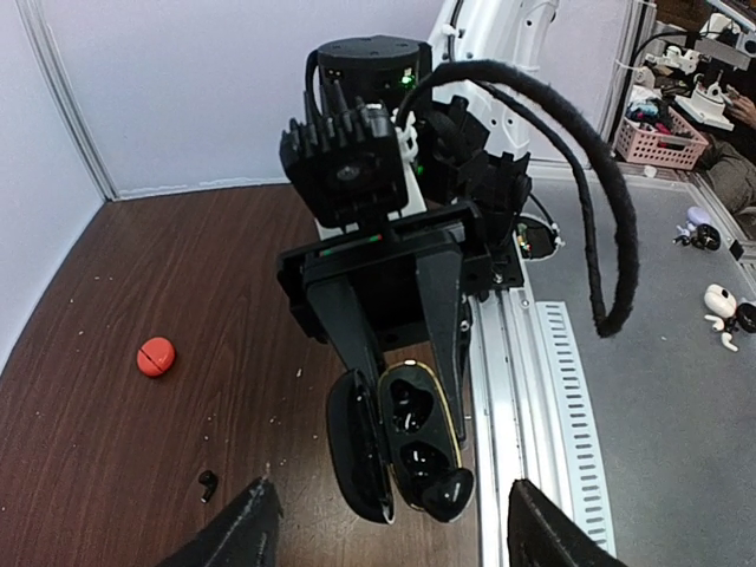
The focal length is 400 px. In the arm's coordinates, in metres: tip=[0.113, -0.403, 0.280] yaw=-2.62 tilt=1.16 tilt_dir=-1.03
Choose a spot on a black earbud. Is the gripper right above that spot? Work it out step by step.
Black earbud: pixel (208, 478)
Going straight down, the gripper lands at: (395, 515)
Offset right in the picture ≈ -0.191 m
Offset up in the picture ≈ 0.066 m
Picture right, in the arm's axes = (cos(yaw), sin(yaw)) = (cos(-2.62), sin(-2.62)) = (-0.867, -0.498)
Picture up, in the arm's axes = (-sin(yaw), cos(yaw)) = (0.498, -0.867)
Move = offset right × picture right + offset up × picture up = -0.191 × (-0.867, -0.498) + 0.066 × (0.498, -0.867) = (0.198, 0.038) m
New position = tip + move = (0.113, -0.403) + (0.198, 0.038) = (0.311, -0.365) m
Distance to move = √(0.198² + 0.038²) = 0.202 m
Lined up (within 0.02 m)? 0.202 ≥ 0.02, so no
